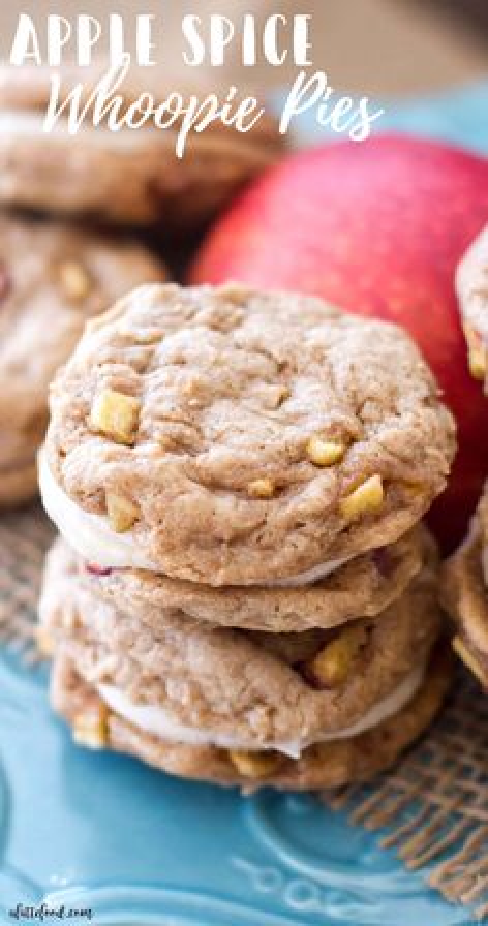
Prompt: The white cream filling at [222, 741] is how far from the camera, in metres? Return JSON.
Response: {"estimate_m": 0.340}

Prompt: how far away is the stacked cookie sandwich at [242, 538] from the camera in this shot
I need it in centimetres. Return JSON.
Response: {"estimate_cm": 31.0}

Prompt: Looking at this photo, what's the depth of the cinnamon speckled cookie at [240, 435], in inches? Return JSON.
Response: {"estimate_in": 12.6}

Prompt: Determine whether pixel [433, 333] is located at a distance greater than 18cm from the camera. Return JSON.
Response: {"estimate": true}

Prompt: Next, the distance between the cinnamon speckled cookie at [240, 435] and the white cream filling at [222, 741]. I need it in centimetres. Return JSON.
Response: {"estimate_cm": 5.7}

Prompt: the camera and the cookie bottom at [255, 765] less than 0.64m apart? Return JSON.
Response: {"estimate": true}

